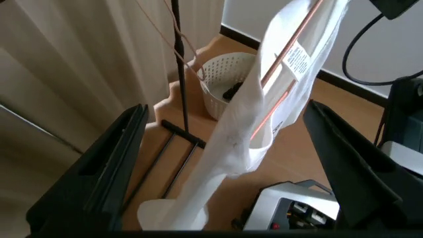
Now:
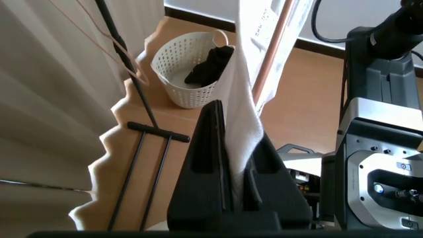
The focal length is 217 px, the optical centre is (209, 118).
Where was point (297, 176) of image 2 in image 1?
[313, 216]
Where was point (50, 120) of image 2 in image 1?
[103, 100]
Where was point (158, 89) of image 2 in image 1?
[197, 96]
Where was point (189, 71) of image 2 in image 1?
[229, 87]
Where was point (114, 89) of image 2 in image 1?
[161, 88]
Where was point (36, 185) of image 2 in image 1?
[77, 151]
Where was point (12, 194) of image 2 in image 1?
[59, 153]
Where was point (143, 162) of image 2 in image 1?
[167, 160]
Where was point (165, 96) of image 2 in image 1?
[202, 105]
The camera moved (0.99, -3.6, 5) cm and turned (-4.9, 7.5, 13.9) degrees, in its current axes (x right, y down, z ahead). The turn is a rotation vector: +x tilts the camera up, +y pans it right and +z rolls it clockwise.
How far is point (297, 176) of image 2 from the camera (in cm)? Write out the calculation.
Match in image 1: (313, 216)
Lens distortion: small
Corrected for the turn = (313, 216) rotated by (4.9, -7.5, -13.9) degrees = (294, 168)
Parallax in y = 168 - 176 = -8 px, too small to triangulate
Depth by eye: about 112.1 cm
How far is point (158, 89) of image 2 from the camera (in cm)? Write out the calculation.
Match in image 1: (197, 96)
Lens distortion: small
Corrected for the turn = (197, 96) rotated by (4.9, -7.5, -13.9) degrees = (161, 84)
Parallax in y = 84 - 89 = -5 px, too small to triangulate
Depth by eye: about 151.0 cm
